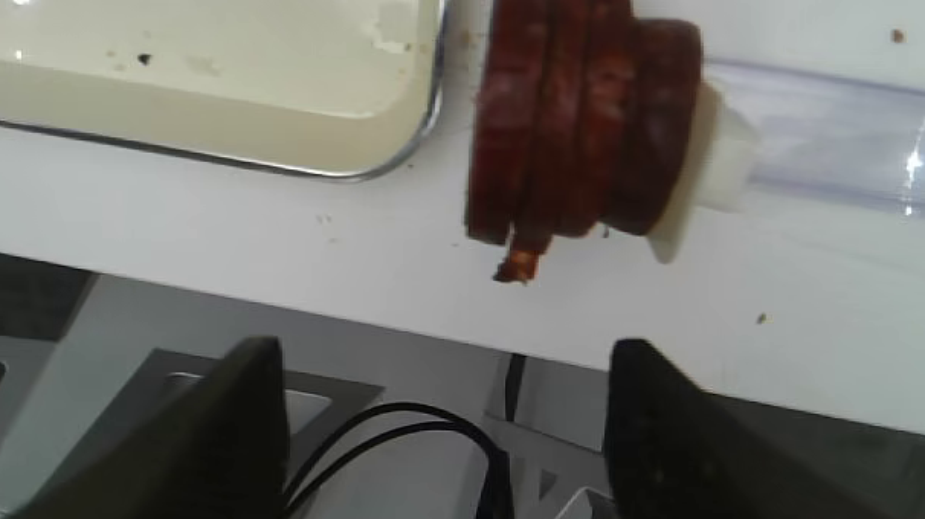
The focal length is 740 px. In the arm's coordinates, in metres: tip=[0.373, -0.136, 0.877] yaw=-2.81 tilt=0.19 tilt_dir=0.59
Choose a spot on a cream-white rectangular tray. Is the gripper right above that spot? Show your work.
Cream-white rectangular tray: pixel (232, 3)
Where the gripper would land: (485, 254)
Offset right in the picture ~ -0.082 m
Offset up in the picture ~ 0.040 m
Picture right, in the arm's axes = (cos(yaw), sin(yaw)) = (cos(-2.81), sin(-2.81)) = (-0.946, -0.326)
Picture up, in the arm's axes = (-sin(yaw), cos(yaw)) = (0.326, -0.946)
Move = offset right * picture right + offset up * picture up = -0.082 * (-0.946, -0.326) + 0.040 * (0.326, -0.946) = (0.091, -0.011) m
Goal = tip + move = (0.373, -0.136) + (0.091, -0.011) = (0.464, -0.147) m
Distance to move = sqrt(0.091**2 + (-0.011)**2) = 0.092 m
Lined up (within 0.02 m)? 0.092 >= 0.02, so no
